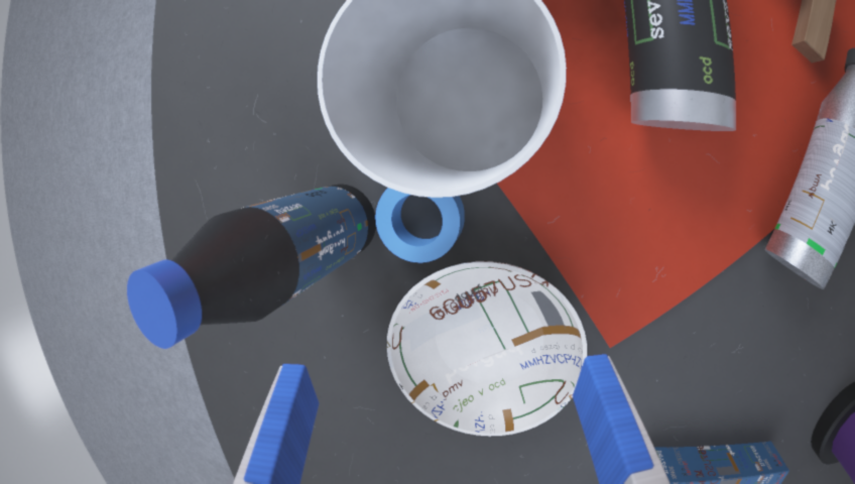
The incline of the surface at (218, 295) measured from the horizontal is 69 deg.
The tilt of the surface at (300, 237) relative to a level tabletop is 90 deg.
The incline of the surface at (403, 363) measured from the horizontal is 59 deg.
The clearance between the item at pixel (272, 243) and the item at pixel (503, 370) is 41 mm.
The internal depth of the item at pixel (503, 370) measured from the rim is 27 mm.
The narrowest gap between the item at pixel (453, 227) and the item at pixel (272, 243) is 7 mm.
